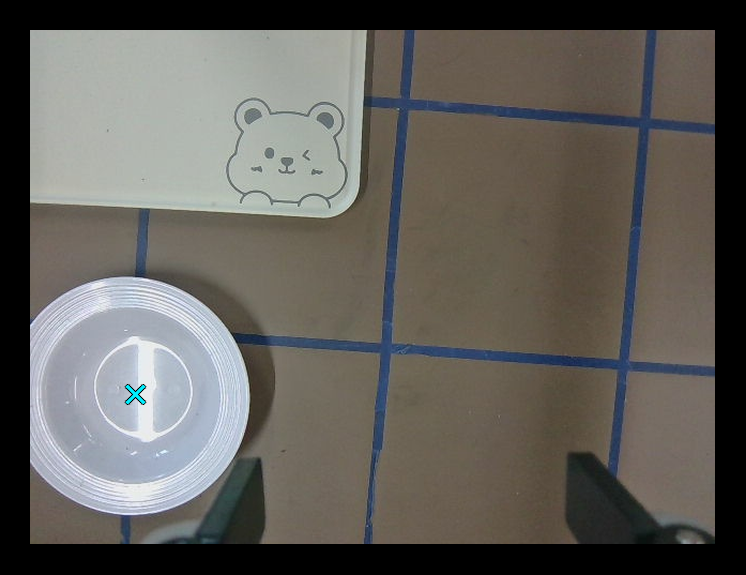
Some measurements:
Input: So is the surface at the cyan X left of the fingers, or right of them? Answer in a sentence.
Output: It's left for the surface at the cyan X.
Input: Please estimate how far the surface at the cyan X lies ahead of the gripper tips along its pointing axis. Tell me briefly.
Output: About 321 mm.
